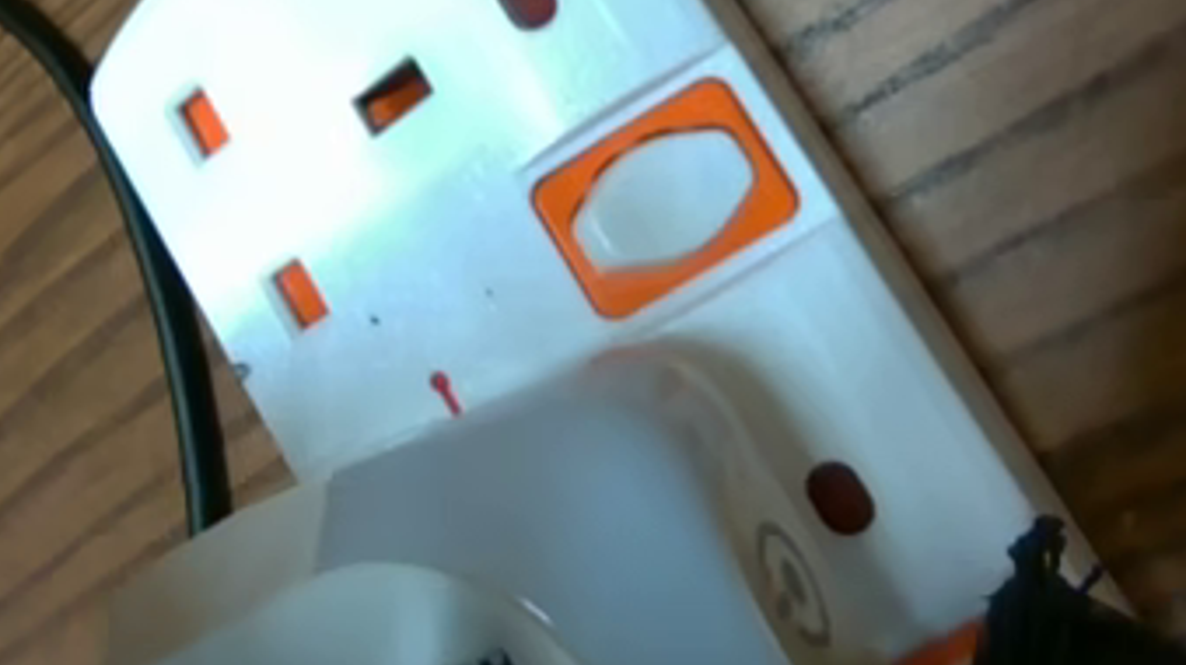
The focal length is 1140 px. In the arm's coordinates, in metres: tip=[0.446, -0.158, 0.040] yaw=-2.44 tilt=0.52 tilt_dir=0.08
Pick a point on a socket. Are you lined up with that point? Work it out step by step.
Socket: at (446, 292)
Going straight down, the gripper lands at: (431, 628)
Offset right in the image ~ -0.008 m
Offset up in the image ~ 0.024 m
Image right, in the arm's axes = (cos(yaw), sin(yaw)) = (cos(-2.44), sin(-2.44)) = (-0.764, -0.645)
Image up, in the arm's axes = (-sin(yaw), cos(yaw)) = (0.645, -0.764)
Move = offset right * image right + offset up * image up = -0.008 * (-0.764, -0.645) + 0.024 * (0.645, -0.764) = (0.022, -0.013) m
Goal = tip + move = (0.446, -0.158) + (0.022, -0.013) = (0.468, -0.171) m
Distance to move = sqrt(0.022**2 + (-0.013)**2) = 0.026 m
Lined up (within 0.02 m)? 0.026 >= 0.02, so no
